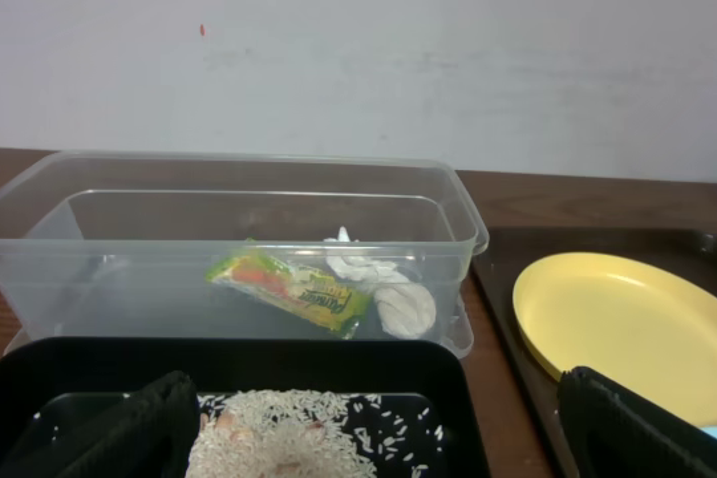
How much more forward travel do the fingers need to be level with the plate at pixel [616, 318] (centimetres)?
Answer:
~22.3 cm.
Q: lateral offset of the plate at pixel [616, 318] from the end effector's fingertips. Give it in centimetres.
Answer:
Right: 20.1 cm.
